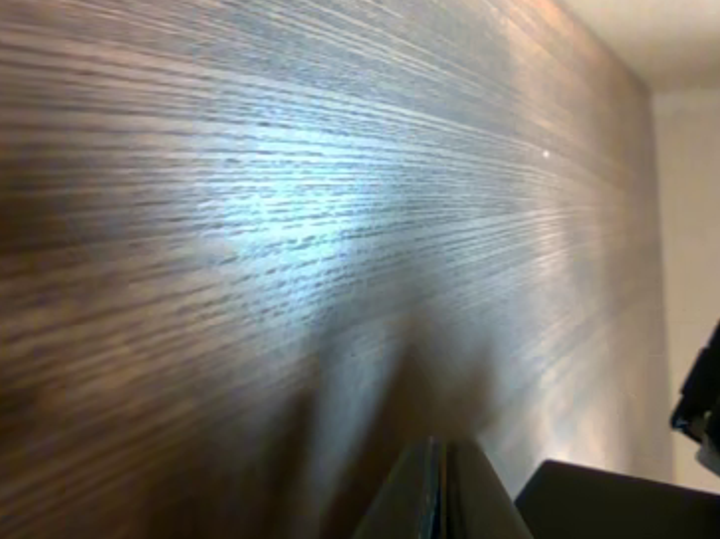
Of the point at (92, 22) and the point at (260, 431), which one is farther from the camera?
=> point at (260, 431)
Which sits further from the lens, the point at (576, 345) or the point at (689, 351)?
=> point at (689, 351)
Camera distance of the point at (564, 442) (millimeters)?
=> 383
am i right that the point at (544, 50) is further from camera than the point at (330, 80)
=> Yep
